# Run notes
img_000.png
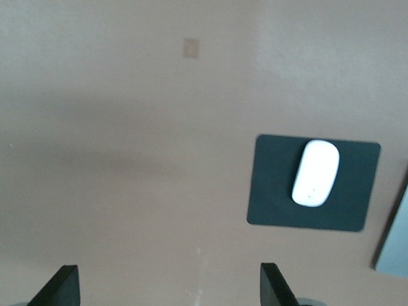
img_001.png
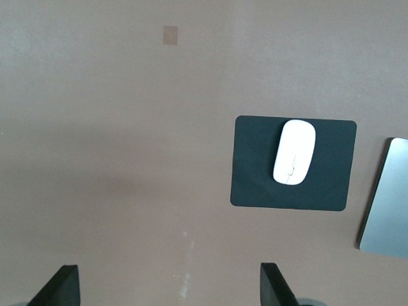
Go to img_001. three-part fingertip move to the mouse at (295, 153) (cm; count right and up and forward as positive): [+18.7, +3.2, +35.9]
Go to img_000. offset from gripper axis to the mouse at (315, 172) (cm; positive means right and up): [+21.4, +0.1]
